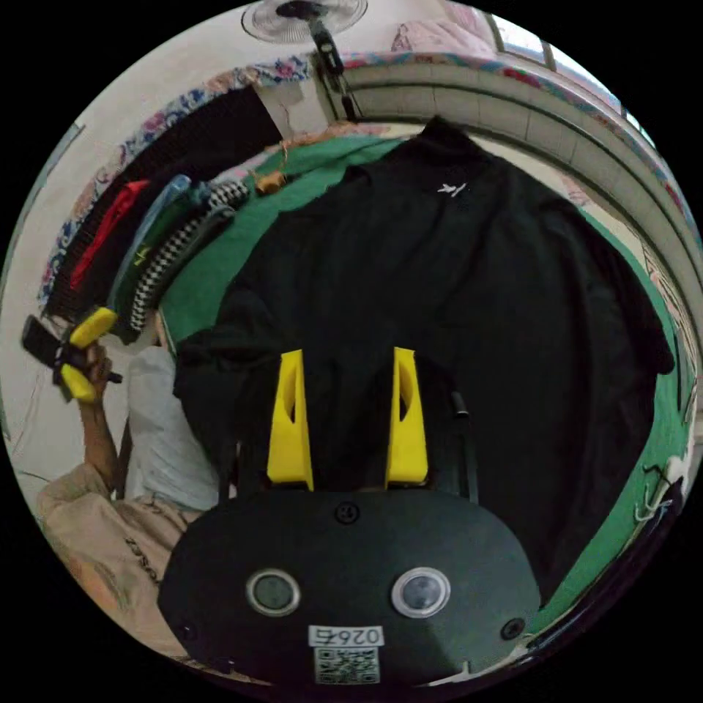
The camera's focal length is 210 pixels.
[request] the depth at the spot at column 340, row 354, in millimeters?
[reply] approx. 260 millimeters
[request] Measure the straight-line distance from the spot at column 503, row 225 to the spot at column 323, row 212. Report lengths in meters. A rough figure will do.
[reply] approx. 0.34 meters
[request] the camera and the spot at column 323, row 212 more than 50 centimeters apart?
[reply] no
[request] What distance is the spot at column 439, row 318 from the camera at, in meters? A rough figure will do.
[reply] approx. 0.25 meters
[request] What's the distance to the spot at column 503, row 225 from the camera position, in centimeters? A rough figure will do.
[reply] approx. 25 centimeters
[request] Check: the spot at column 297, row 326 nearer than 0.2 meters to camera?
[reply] no
